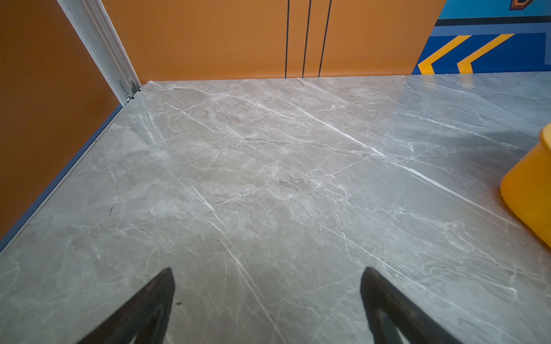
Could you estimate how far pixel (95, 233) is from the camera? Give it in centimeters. 18.5 centimeters
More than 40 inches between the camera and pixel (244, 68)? no
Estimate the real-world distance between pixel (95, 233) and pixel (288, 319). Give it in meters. 0.192 meters
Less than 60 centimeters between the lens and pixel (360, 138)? yes
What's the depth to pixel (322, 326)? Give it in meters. 0.137 meters
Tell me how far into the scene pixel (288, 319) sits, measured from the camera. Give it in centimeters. 13.9 centimeters
